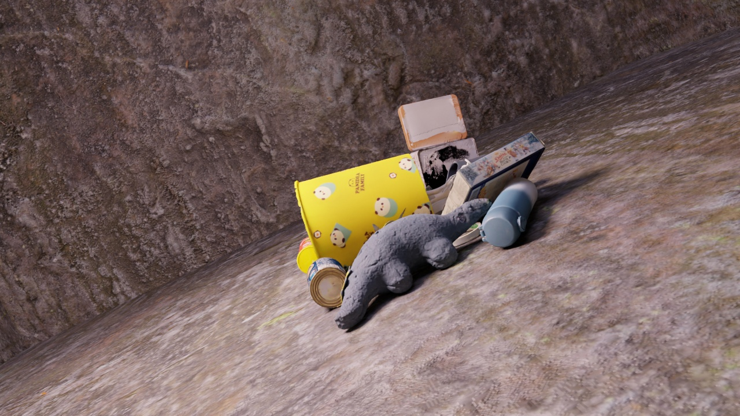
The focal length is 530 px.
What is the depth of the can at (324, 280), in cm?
97.7
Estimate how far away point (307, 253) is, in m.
1.37
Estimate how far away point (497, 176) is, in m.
1.00
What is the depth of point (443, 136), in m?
1.42
